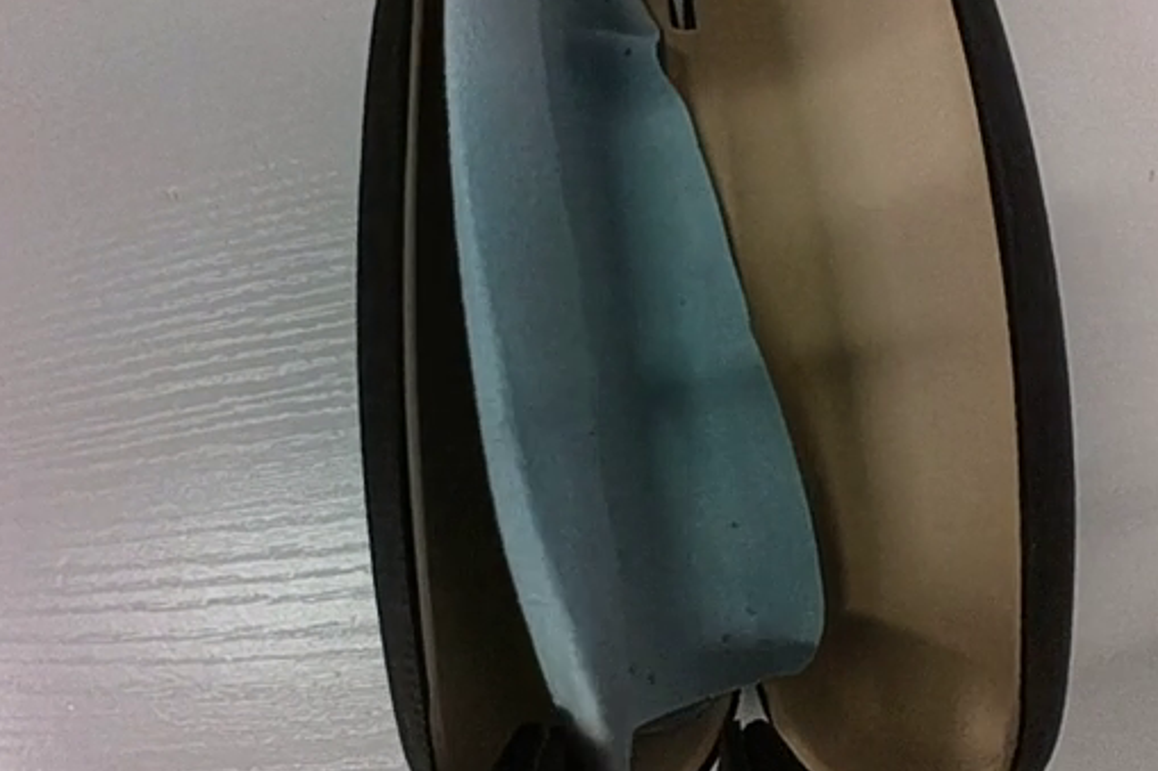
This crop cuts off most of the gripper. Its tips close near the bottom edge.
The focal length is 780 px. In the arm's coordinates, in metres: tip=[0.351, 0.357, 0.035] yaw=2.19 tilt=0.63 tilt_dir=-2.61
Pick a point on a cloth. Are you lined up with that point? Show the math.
Cloth: at (624, 380)
Spot straight below the gripper: (648, 757)
Offset right in the image ≈ -0.003 m
Offset up in the image ≈ 0.051 m
Image right, in the arm's axes = (cos(yaw), sin(yaw)) = (cos(2.19), sin(2.19)) = (-0.580, 0.814)
Image up, in the arm's axes = (-sin(yaw), cos(yaw)) = (-0.814, -0.580)
Move = offset right × image right + offset up × image up = -0.003 × (-0.580, 0.814) + 0.051 × (-0.814, -0.580) = (-0.040, -0.032) m
Target = tip + move = (0.351, 0.357) + (-0.040, -0.032) = (0.311, 0.325) m
Distance to move = √((-0.040)² + (-0.032)²) = 0.051 m
Lined up (within 0.02 m)? 0.051 ≥ 0.02, so no
